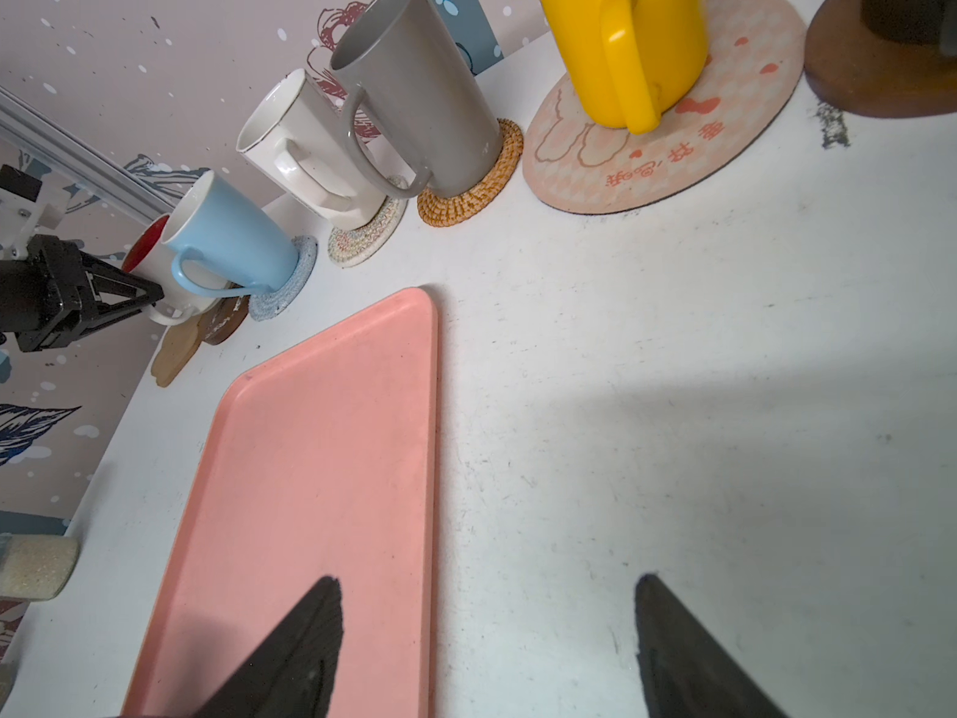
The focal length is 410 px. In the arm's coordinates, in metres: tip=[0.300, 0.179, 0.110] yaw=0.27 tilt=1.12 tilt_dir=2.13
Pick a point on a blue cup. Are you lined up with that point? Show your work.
Blue cup: pixel (218, 232)
Spot straight below the gripper: (611, 614)
Gap right in the image ~ -0.297 m
Gap up in the image ~ 0.300 m
Image right, in the arm's axes = (cos(yaw), sin(yaw)) = (cos(0.27), sin(0.27)) = (0.964, 0.267)
Image up, in the arm's axes = (-sin(yaw), cos(yaw)) = (-0.267, 0.964)
Move = gap right * image right + gap up * image up = -0.297 * (0.964, 0.267) + 0.300 * (-0.267, 0.964) = (-0.366, 0.210) m
Target = tip + move = (0.300, 0.179) + (-0.366, 0.210) = (-0.066, 0.389) m
Length of the move = sqrt((-0.366)**2 + 0.210**2) = 0.422 m
Lined up (within 0.02 m)? 0.422 >= 0.02, so no
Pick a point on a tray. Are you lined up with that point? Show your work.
Tray: pixel (312, 486)
Spot straight below the gripper: (611, 614)
Gap right in the image ~ -0.203 m
Gap up in the image ~ 0.082 m
Image right, in the arm's axes = (cos(yaw), sin(yaw)) = (cos(0.27), sin(0.27)) = (0.964, 0.267)
Image up, in the arm's axes = (-sin(yaw), cos(yaw)) = (-0.267, 0.964)
Move = gap right * image right + gap up * image up = -0.203 * (0.964, 0.267) + 0.082 * (-0.267, 0.964) = (-0.218, 0.025) m
Target = tip + move = (0.300, 0.179) + (-0.218, 0.025) = (0.082, 0.204) m
Length of the move = sqrt((-0.218)**2 + 0.025**2) = 0.219 m
Lined up (within 0.02 m)? 0.219 >= 0.02, so no
